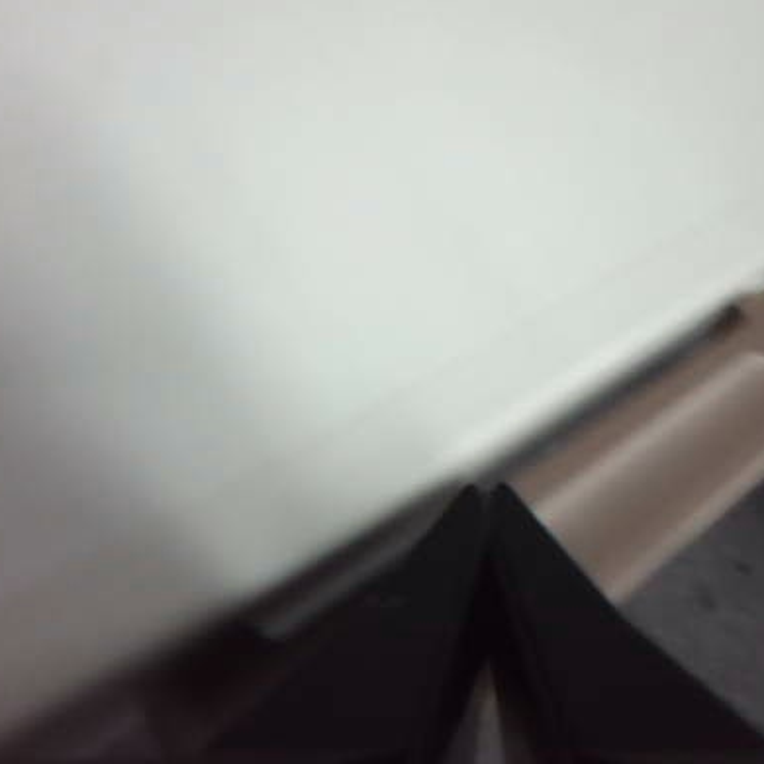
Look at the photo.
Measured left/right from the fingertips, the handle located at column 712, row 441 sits 0.037 m right.
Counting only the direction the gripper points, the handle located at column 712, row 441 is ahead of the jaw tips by 0.027 m.
